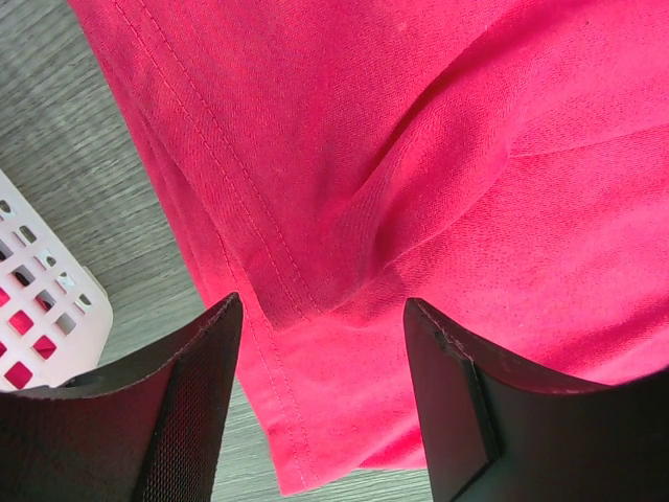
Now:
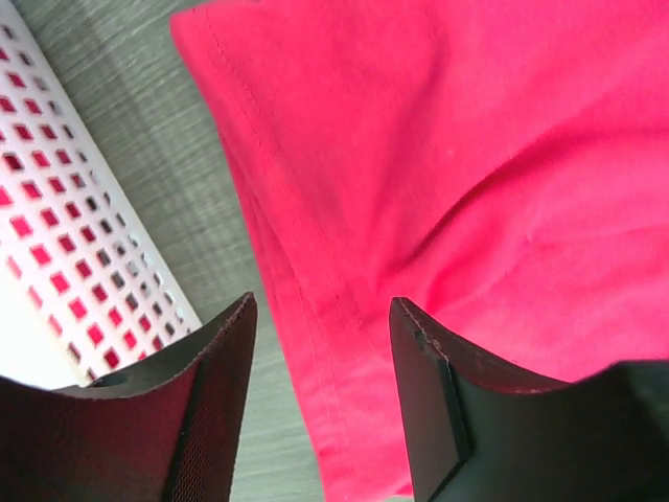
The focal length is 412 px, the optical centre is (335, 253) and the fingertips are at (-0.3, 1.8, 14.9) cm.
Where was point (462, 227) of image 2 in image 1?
[422, 136]
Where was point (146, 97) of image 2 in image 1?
out of view
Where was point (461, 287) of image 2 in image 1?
[423, 219]
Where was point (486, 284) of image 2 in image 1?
[455, 214]
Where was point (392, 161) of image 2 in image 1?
[323, 49]
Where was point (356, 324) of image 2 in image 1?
[293, 278]
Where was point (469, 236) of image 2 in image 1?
[432, 149]
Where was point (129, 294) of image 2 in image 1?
out of view
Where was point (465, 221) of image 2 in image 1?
[426, 126]
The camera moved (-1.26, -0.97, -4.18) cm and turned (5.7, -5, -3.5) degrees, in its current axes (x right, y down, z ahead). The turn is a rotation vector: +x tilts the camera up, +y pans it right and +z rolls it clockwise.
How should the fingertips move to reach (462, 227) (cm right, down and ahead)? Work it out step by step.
In image 1: (422, 136)
Lens distortion: small
Without the rotation = (422, 136) rotated by (-5.7, 5, 3.5) degrees = (464, 184)
Parallax in y = 184 - 227 = -43 px
Pixels from centre = 184 - 253 = -69 px
Depth = (focal length * move down - pixels from centre * move ahead) / parallax = (412 * (-0.97) - (-69) * (-4.18)) / (-43) = (-399.64 - 288.42) / (-43) = -688.06 / (-43) = 16.0 cm
Right of the camera = (x - centre x) * depth / focal length = (462 - 335) * 16.0 / 412 = 4.9 cm
Down from the camera = (y - centre y) * depth / focal length = (227 - 253) * 16.0 / 412 = -1.0 cm
Offset = (right, down, depth) - fingertips = (4.9, -1.0, 16.0) - (-0.3, 1.8, 14.9) = (5.2, -2.8, 1.1) cm
Between the fingers? no
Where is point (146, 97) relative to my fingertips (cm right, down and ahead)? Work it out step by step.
In image 1: out of view, so can't triangulate
Estimated depth: about 18.4 cm
Right of the camera = (x - centre x) * depth / focal length = (146 - 335) * 18.4 / 412 = -8.4 cm
Down from the camera = (y - centre y) * depth / focal length = (97 - 253) * 18.4 / 412 = -7.0 cm
Offset = (right, down, depth) - fingertips = (-8.4, -7.0, 18.4) - (-0.3, 1.8, 14.9) = (-8.1, -8.8, 3.5) cm
Between the fingers? no
